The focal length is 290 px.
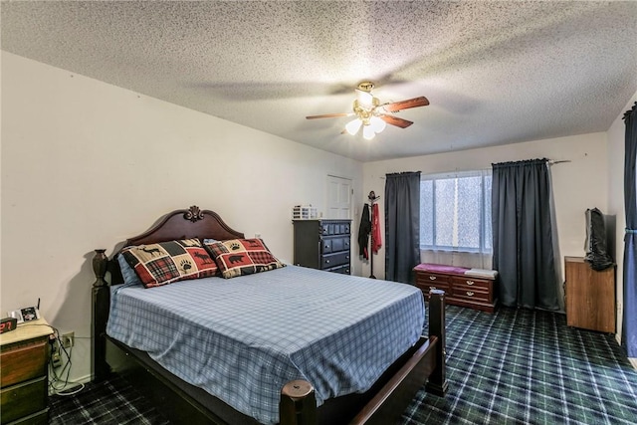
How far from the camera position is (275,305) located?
1.78 m

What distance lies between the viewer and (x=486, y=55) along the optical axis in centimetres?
198

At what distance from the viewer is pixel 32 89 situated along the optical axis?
2.10 metres

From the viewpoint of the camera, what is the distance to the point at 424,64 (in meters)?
2.10

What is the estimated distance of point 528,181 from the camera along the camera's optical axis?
416 centimetres

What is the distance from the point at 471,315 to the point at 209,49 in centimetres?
416

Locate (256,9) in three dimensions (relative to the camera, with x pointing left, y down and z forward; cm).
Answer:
(33, -109, 156)

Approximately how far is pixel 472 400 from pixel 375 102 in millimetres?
2317

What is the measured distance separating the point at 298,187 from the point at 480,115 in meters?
2.45

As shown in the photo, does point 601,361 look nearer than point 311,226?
Yes

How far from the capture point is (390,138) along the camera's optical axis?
4086 millimetres

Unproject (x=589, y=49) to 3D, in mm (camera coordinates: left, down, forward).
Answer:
(-1745, -1050, 1884)

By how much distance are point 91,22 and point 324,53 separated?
4.53 ft

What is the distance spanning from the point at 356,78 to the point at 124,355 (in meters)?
2.66

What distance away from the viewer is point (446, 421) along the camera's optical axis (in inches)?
73.5

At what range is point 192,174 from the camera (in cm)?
305

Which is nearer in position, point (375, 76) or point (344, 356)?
point (344, 356)

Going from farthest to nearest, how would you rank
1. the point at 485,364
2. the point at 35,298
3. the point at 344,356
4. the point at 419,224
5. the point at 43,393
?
the point at 419,224 → the point at 485,364 → the point at 35,298 → the point at 43,393 → the point at 344,356

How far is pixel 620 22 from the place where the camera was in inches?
64.1

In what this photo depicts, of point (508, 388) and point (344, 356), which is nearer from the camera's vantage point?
point (344, 356)

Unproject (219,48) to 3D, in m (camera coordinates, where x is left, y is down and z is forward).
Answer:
(0.65, -1.08, 1.93)

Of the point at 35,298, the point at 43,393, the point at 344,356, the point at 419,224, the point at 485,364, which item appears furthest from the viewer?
the point at 419,224

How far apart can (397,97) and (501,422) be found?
2.55 m
